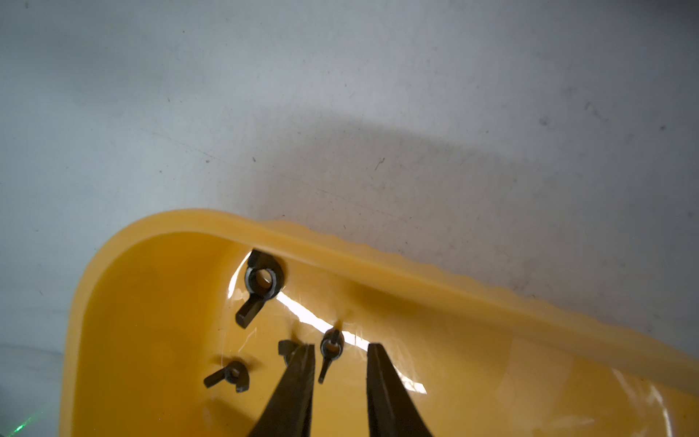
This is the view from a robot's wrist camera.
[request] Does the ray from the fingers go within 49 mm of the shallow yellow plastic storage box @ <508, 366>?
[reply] no
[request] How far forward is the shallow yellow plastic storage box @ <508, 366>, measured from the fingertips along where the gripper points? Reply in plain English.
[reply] Around 12 mm to go.
